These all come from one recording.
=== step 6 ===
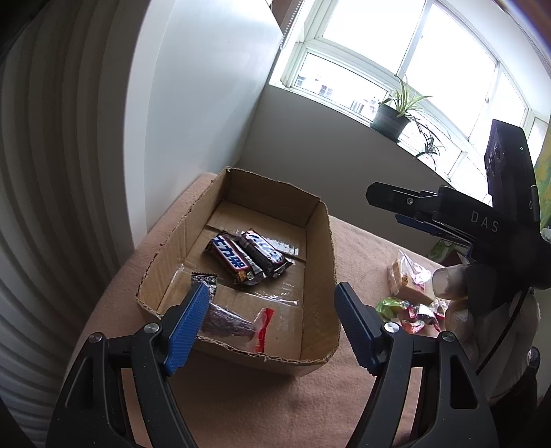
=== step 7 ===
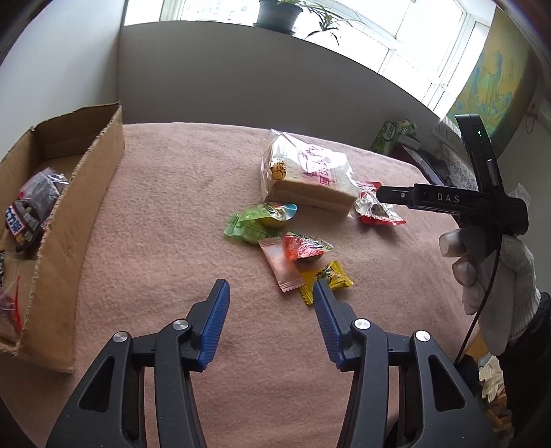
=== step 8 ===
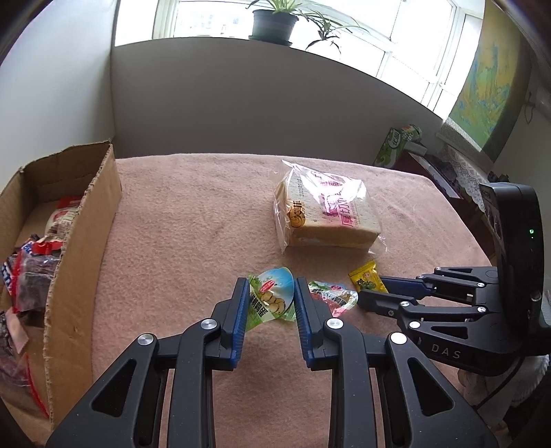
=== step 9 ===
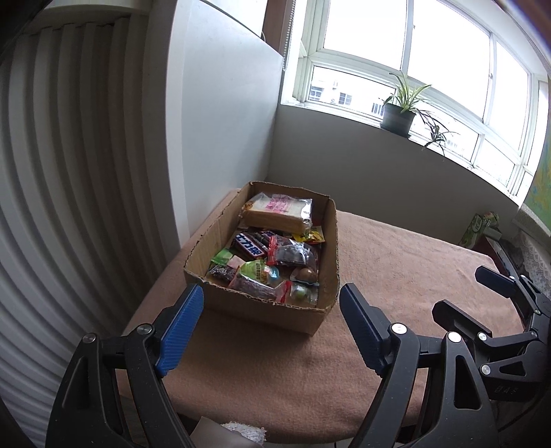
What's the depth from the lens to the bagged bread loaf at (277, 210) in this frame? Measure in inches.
13.6 inches
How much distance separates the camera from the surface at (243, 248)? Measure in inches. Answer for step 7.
6.9 inches
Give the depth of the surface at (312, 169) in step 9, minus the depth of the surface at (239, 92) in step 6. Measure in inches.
17.3 inches
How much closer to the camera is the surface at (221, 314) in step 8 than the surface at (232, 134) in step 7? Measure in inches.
7.8 inches
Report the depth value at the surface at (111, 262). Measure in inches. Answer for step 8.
5.7 inches
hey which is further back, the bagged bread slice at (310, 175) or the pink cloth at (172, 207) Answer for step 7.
the bagged bread slice
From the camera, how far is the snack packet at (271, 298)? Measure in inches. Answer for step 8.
4.3 inches
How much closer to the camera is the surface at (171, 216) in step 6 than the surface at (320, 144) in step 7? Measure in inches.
1.9 inches
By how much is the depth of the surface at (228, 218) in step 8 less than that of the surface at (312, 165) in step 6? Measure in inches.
23.4 inches
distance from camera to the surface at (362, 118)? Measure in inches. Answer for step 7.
30.9 inches
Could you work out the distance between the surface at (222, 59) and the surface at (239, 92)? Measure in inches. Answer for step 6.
7.3 inches
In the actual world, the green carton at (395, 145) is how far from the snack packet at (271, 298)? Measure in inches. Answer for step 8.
38.2 inches
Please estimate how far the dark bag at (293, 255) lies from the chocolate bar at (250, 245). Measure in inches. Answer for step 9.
2.7 inches
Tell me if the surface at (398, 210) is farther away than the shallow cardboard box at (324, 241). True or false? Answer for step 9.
true
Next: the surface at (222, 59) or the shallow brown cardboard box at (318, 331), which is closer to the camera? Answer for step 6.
the shallow brown cardboard box at (318, 331)
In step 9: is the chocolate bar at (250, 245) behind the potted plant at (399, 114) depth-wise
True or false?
false
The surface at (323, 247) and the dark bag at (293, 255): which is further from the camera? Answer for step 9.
the surface at (323, 247)
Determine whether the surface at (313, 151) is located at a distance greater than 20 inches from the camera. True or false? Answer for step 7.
false
